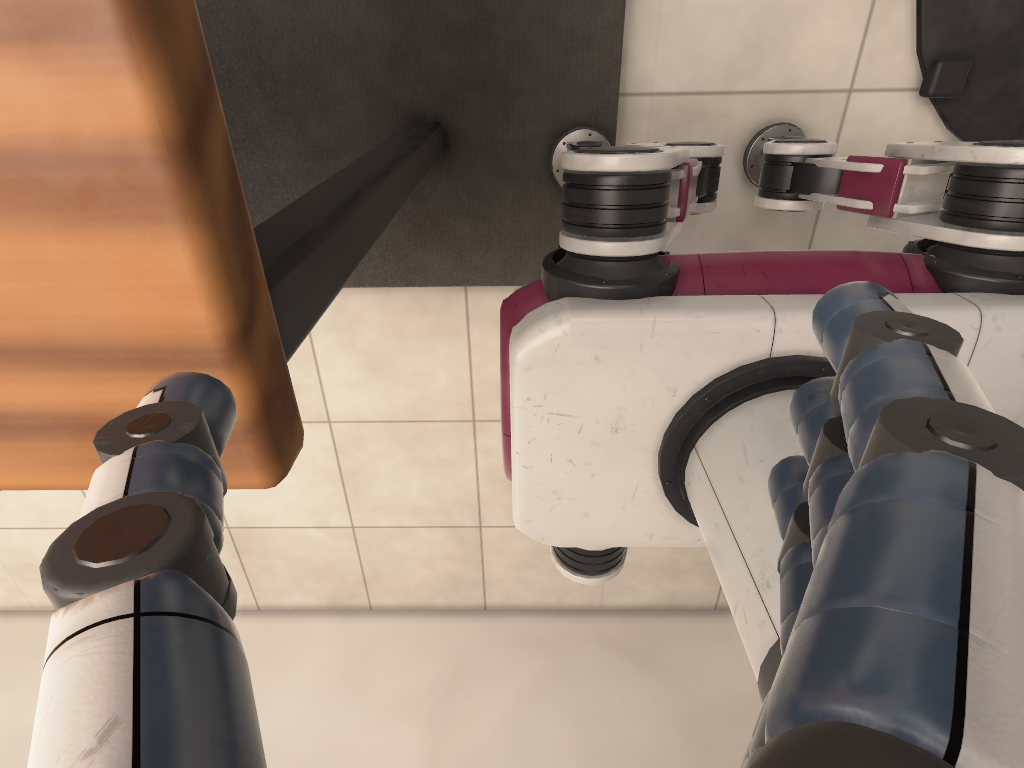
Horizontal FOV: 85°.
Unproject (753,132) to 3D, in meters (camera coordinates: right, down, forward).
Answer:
(0.377, -0.393, 0.874)

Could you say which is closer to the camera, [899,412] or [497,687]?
[899,412]

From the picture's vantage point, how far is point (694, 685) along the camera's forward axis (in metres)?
1.286

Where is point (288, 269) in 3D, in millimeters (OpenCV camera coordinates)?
(-116, -60, 291)

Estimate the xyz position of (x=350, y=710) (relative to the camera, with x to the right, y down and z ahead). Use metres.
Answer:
(-0.361, 0.729, 1.250)

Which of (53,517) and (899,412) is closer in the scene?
(899,412)

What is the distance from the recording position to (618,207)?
0.444 meters

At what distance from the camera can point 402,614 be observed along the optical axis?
4.794ft

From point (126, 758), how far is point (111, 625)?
19 mm

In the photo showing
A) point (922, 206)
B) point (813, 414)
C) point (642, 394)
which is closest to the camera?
point (813, 414)

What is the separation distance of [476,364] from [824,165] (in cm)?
67.0

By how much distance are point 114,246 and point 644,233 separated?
0.369 m

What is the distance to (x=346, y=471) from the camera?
1234mm

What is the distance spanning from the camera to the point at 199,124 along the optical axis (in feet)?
0.574

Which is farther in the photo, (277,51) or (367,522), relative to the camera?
(367,522)

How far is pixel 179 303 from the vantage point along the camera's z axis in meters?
0.191

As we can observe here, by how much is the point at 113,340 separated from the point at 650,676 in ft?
4.561

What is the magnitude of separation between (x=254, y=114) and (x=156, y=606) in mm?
963

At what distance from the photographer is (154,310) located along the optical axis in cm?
19.2

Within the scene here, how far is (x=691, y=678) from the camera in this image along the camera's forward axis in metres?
1.301

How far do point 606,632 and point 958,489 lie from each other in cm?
149.3

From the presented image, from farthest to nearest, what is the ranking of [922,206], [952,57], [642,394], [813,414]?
[952,57]
[922,206]
[642,394]
[813,414]

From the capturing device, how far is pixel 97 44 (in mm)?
152
